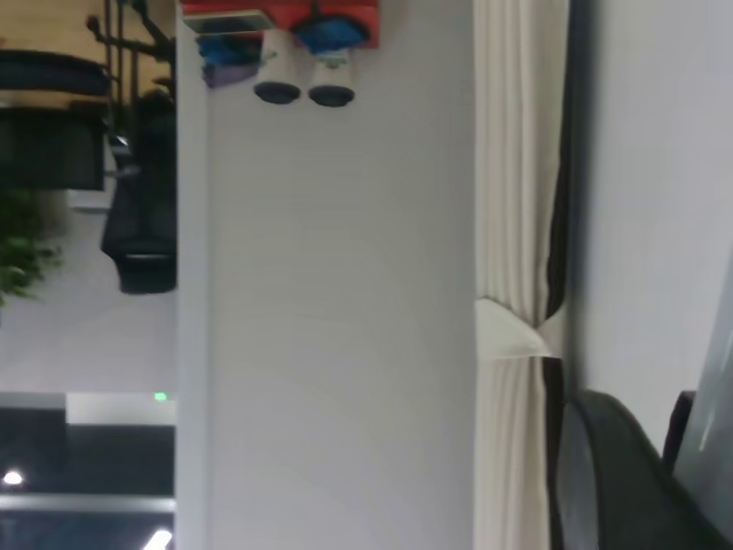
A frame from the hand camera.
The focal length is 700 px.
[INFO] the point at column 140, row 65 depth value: 3.2 metres
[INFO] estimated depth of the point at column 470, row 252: 1.5 metres
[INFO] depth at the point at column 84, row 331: 4.4 metres
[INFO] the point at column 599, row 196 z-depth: 1.1 metres
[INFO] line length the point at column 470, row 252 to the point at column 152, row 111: 2.2 metres
